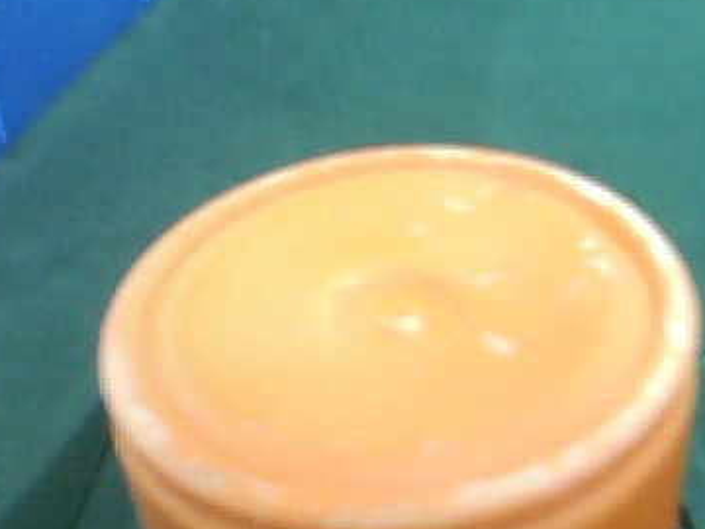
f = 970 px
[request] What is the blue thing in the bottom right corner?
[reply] The blue area is in the top left corner, not the bottom right.
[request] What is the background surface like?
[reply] a plain dark green surface
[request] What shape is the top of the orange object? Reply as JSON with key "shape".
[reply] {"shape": "round"}
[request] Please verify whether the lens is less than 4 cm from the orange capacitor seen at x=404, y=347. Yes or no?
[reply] No
